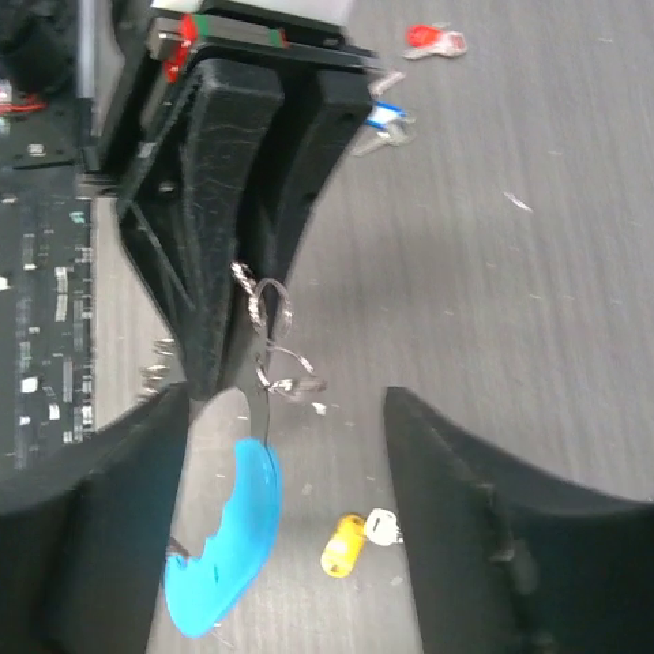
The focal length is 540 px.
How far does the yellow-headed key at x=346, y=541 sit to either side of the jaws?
Right by 0.042 m
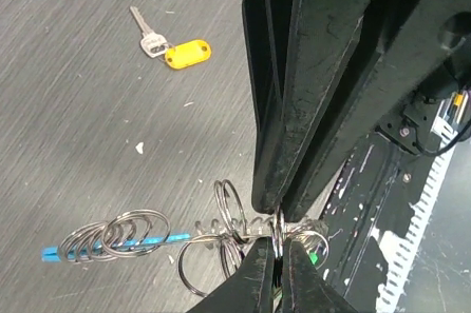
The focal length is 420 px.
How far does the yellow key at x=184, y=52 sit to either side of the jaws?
Left by 0.094 m
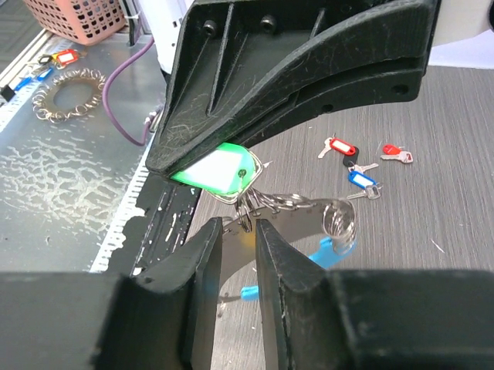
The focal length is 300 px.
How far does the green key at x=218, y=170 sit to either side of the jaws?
Left by 0.008 m
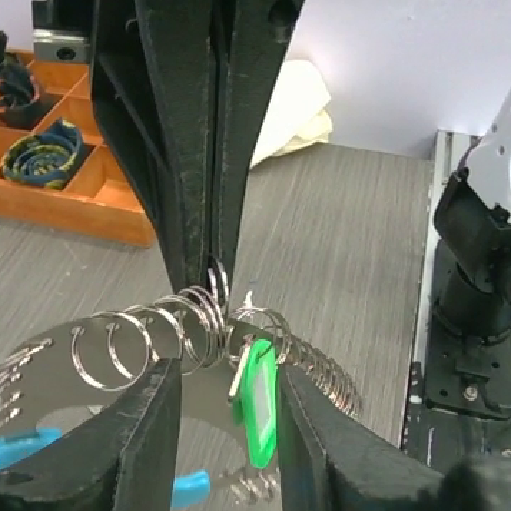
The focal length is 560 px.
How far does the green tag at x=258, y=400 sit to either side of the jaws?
Right by 0.009 m
